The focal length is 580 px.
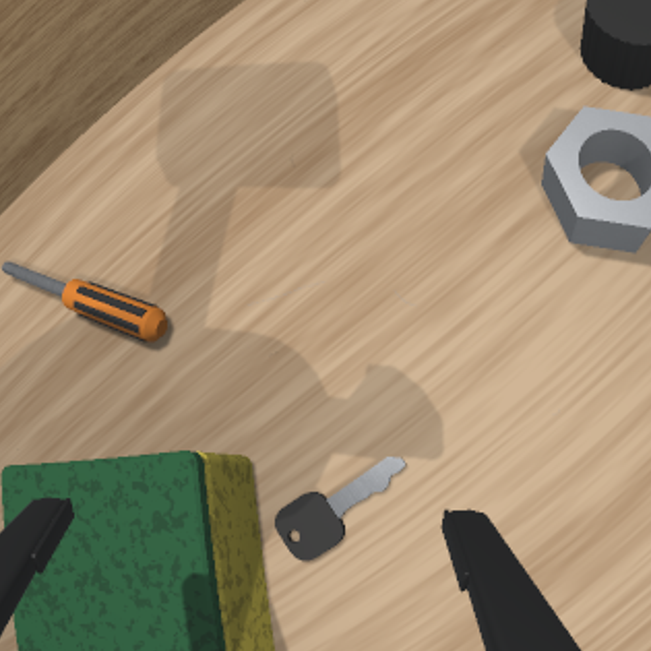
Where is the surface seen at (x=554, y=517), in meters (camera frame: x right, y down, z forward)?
(0.066, 0.056, 0.152)

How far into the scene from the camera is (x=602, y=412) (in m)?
0.155

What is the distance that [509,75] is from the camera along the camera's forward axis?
0.188 m

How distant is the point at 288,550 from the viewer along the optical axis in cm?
17.0

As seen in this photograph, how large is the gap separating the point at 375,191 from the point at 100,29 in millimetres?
467

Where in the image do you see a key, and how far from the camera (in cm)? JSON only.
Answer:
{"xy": [327, 513], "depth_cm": 16.7}

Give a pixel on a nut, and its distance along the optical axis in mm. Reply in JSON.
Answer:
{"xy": [621, 149], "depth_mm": 161}

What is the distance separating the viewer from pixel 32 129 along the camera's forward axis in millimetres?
540

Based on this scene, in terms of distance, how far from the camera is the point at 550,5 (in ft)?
0.626

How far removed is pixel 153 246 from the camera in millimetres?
211

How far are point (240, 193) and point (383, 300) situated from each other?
69 millimetres

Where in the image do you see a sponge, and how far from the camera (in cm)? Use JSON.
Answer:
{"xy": [153, 639], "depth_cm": 13.3}

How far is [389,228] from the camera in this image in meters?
0.187

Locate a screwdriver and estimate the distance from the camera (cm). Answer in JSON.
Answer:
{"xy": [100, 304], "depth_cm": 19.6}

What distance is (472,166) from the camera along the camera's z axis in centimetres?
18.4

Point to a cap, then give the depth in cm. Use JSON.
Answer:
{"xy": [627, 34], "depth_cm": 15.3}

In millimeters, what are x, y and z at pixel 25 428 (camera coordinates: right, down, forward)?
(-121, 43, 208)
